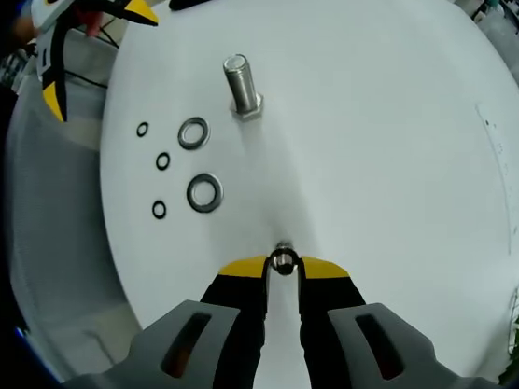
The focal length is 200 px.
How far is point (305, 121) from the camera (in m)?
0.182
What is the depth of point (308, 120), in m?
0.182
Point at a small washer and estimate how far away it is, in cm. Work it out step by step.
Location: (205, 177)
Edges: (204, 173), (204, 212)
Size in the image = 212 - 173 = 39 px
Physical size ≈ 3.5 cm
Distance = focal length · physical size / size in the image = 200 · 3.5 / 39 = 17.9 cm
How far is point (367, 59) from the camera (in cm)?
20.1
